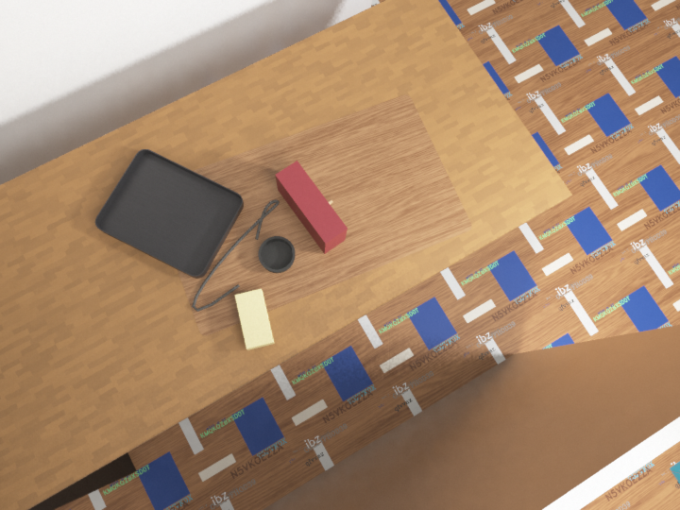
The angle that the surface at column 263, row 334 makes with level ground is 0 degrees.
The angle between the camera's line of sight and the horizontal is 76 degrees.
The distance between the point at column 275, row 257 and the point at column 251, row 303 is 100 millimetres.
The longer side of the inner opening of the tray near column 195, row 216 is 216 millimetres.
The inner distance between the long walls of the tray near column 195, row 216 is 169 millimetres.
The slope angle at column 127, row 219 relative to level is 0 degrees.
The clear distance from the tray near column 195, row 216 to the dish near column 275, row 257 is 67 millimetres.
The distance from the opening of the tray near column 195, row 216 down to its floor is 18 millimetres.
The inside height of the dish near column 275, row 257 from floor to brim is 15 millimetres.
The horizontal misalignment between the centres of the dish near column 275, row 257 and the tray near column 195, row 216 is 210 millimetres.
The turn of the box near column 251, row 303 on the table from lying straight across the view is 76 degrees.
